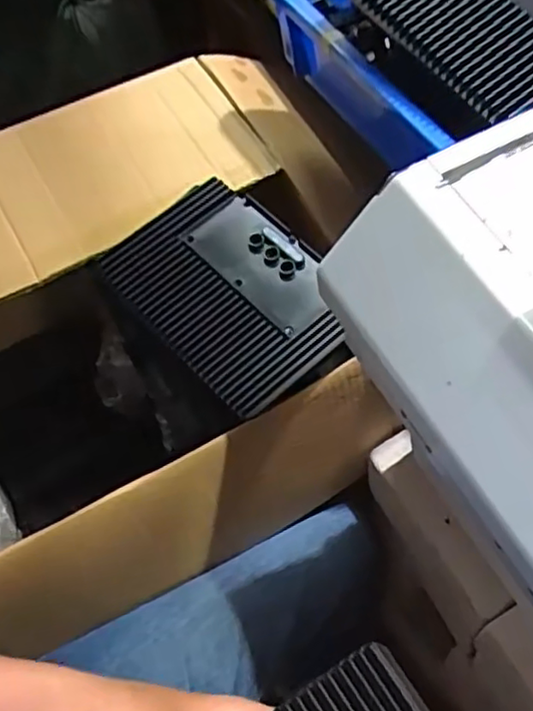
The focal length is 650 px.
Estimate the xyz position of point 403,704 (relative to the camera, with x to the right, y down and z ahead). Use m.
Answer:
(0.068, 0.175, 0.292)

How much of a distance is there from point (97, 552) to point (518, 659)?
0.37m

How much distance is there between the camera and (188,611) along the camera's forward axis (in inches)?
22.33

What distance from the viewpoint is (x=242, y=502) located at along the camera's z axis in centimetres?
58.0

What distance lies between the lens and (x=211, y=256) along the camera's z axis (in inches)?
21.94

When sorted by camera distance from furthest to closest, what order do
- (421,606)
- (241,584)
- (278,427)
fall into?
(421,606)
(241,584)
(278,427)

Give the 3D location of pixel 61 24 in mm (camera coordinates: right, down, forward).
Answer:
(-257, -420, 999)

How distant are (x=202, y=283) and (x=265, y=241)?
6.2 centimetres

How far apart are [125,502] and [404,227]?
307 millimetres

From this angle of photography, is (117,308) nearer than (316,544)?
Yes

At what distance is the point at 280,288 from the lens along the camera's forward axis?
1.792ft

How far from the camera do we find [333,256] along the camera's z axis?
34.6 cm

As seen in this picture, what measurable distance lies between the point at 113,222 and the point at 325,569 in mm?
382

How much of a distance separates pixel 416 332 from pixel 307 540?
39.6 centimetres

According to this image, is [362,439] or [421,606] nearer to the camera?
[362,439]

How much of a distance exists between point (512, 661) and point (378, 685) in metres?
0.28

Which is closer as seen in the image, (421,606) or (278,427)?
(278,427)

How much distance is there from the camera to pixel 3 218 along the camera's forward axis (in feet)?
2.06

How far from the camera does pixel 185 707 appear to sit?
30.9 centimetres

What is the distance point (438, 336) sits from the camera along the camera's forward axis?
0.29 metres

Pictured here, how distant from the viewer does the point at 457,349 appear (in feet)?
0.94

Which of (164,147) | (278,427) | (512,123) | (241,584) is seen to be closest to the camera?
(512,123)

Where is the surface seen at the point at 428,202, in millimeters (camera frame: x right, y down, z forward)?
(78, -69, 312)
